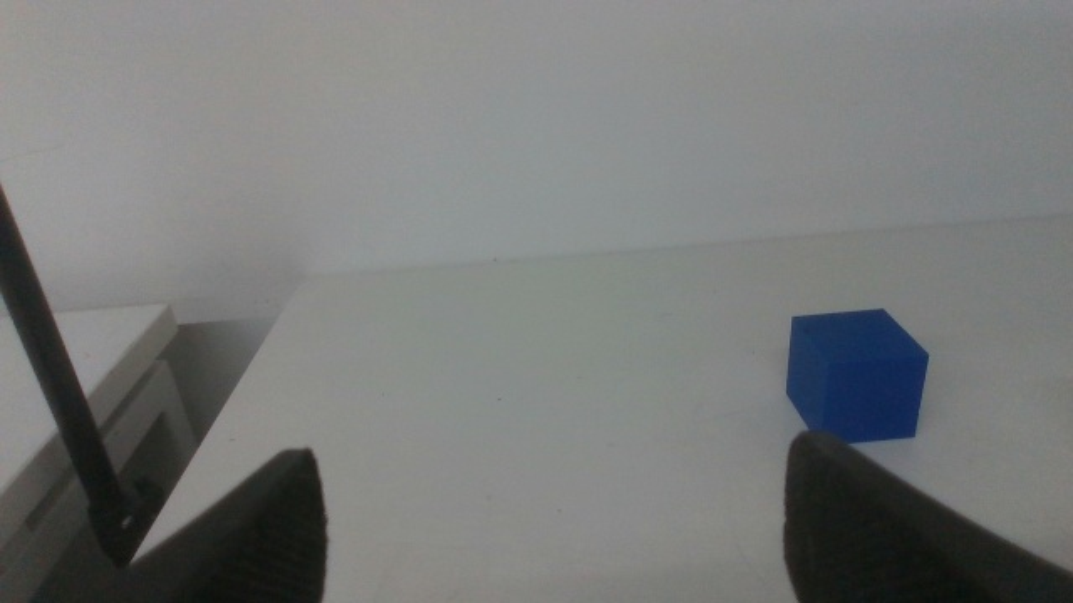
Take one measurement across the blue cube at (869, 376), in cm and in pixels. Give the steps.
Real span ≈ 7.1 cm
Edge pixels: (788, 376), (926, 376)
Apparent span = 926 - 788 = 138 px
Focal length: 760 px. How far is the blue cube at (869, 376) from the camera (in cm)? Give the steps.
Distance from the camera = focal length * real span / apparent span = 760 * 7.1 / 138 = 39.1 cm
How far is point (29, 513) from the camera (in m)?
0.45
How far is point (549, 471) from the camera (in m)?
0.40
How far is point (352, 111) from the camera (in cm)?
60.5
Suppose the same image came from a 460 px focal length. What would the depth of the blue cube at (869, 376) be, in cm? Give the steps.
Distance from the camera = focal length * real span / apparent span = 460 * 7.1 / 138 = 23.7 cm
